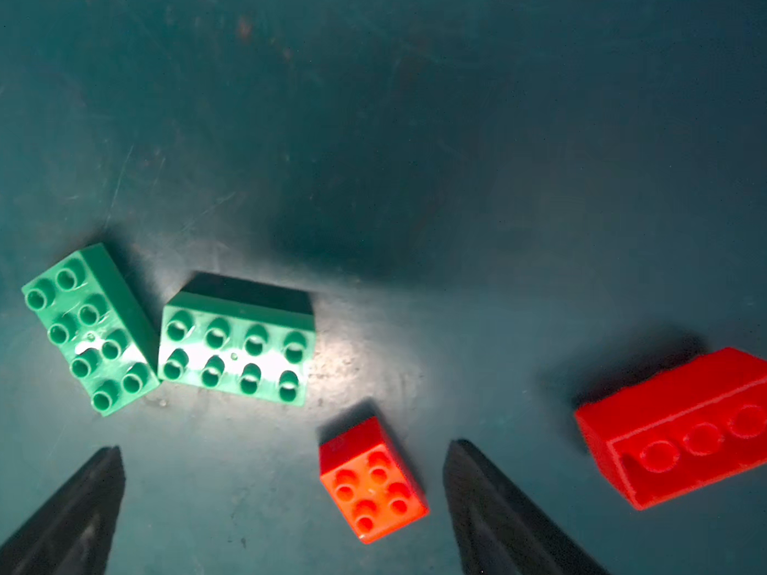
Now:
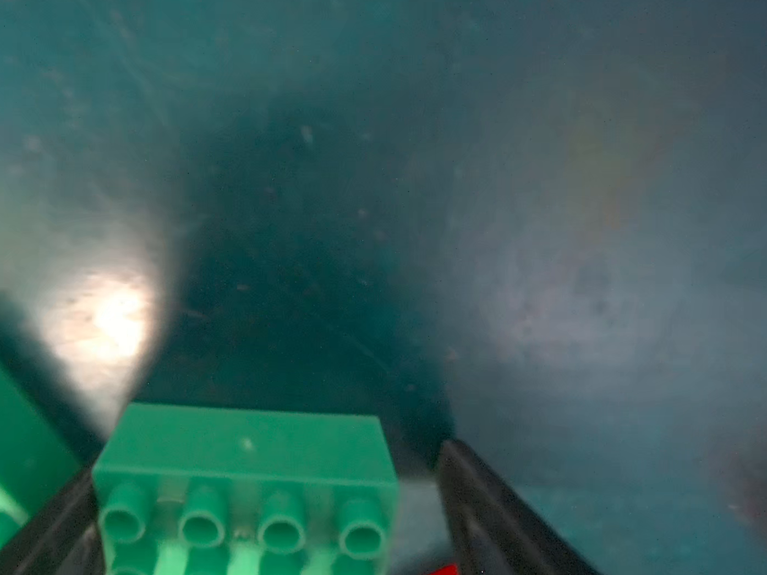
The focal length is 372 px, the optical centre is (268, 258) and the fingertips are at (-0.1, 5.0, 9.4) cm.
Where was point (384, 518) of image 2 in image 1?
[305, 344]
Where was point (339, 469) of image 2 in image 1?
[289, 325]
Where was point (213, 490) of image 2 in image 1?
[224, 321]
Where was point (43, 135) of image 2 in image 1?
[163, 147]
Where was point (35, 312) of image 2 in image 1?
[139, 238]
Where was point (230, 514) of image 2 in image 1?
[231, 332]
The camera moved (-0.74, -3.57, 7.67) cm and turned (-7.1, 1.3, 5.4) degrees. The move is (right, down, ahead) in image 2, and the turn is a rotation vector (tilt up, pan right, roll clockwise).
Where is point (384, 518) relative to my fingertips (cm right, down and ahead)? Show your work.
Match in image 1: (305, 344)
Lens distortion: small
Corrected for the turn = (305, 344) rotated by (7.1, -1.3, -5.4) degrees = (301, 293)
Parallax in y = 293 - 518 = -225 px
Pixels from centre = 293 - 258 = 35 px
Depth = (focal length × move down - pixels from centre × move ahead) / parallax = (372 × (-3.57) - 35 × 7.67) / (-225) = (-1328.04 - 268.45) / (-225) = -1596.49 / (-225) = 7.1 cm
Right of the camera ≈ 2.2 cm
Down from the camera ≈ 4.7 cm
Offset = (right, down, depth) - fingertips = (2.2, 4.7, 7.1) - (-0.1, 5.0, 9.4) = (2.3, -0.3, -2.3) cm
Between the fingers? maybe
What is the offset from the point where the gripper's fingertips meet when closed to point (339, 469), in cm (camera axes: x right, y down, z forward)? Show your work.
Match in image 1: (289, 325)
Lens distortion: small
Corrected for the turn = (289, 325) rotated by (7.1, -1.3, -5.4) degrees = (284, 276)
Parallax in y = 276 - 469 = -193 px
Pixels from centre = 276 - 258 = 18 px
Depth = (focal length × move down - pixels from centre × move ahead) / parallax = (372 × (-3.57) - 18 × 7.67) / (-193) = (-1328.04 - 138.06) / (-193) = -1466.1 / (-193) = 7.6 cm
Right of the camera ≈ 1.5 cm
Down from the camera ≈ 4.1 cm
Offset = (right, down, depth) - fingertips = (1.5, 4.1, 7.6) - (-0.1, 5.0, 9.4) = (1.6, -0.9, -1.8) cm
Between the fingers? maybe
